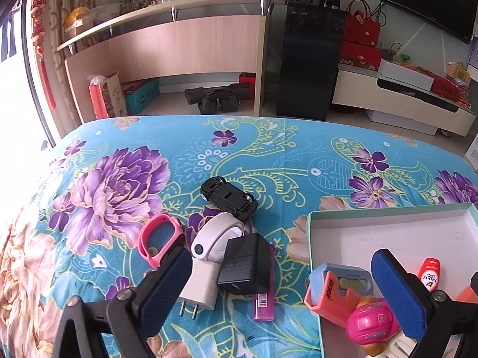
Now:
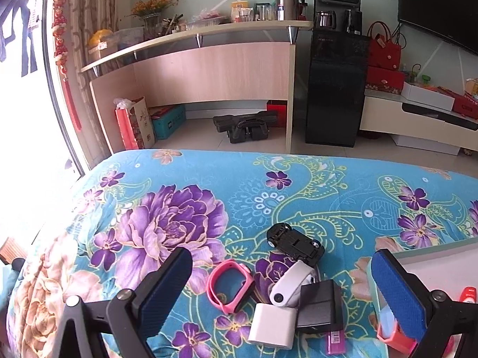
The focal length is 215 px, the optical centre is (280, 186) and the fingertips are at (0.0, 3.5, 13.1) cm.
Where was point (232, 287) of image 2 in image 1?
[164, 241]
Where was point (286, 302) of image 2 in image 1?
[207, 254]
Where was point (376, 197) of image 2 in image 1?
[326, 156]
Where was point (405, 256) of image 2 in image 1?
[353, 216]
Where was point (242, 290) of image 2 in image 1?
[169, 242]
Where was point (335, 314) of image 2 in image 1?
[256, 270]
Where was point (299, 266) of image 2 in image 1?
[223, 217]
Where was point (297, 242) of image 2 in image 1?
[229, 195]
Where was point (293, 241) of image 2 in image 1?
[225, 194]
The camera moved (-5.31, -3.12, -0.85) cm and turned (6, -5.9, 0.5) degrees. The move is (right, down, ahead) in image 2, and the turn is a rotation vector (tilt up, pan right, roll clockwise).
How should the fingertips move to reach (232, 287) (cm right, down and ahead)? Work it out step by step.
Same point in image 1: (164, 241)
Lens distortion: too large to triangulate
Depth ≈ 22.4 cm
Right of the camera ≈ -5.4 cm
Down from the camera ≈ 11.7 cm
Offset = (right, down, depth) - fingertips = (-5.4, 11.7, 22.4) - (0.0, 3.5, 13.1) = (-5.4, 8.2, 9.3) cm
Between the fingers? no
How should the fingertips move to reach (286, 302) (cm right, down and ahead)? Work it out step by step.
Same point in image 1: (207, 254)
Lens distortion: too large to triangulate
Depth ≈ 18.4 cm
Right of the camera ≈ 0.7 cm
Down from the camera ≈ 11.1 cm
Offset = (right, down, depth) - fingertips = (0.7, 11.1, 18.4) - (0.0, 3.5, 13.1) = (0.7, 7.6, 5.3) cm
Between the fingers? no
